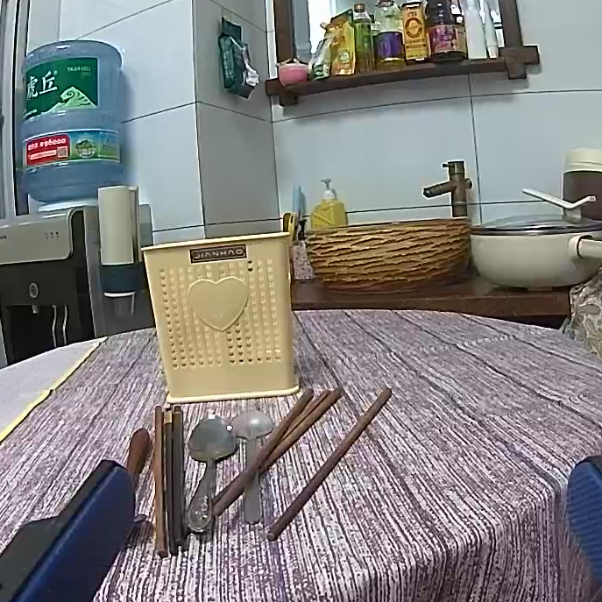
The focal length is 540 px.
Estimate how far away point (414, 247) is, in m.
1.05
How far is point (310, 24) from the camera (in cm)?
142.9
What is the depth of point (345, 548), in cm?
25.3
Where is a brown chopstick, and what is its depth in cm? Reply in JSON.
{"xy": [360, 425], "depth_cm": 40.9}
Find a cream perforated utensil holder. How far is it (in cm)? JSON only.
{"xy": [219, 294], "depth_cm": 48.2}
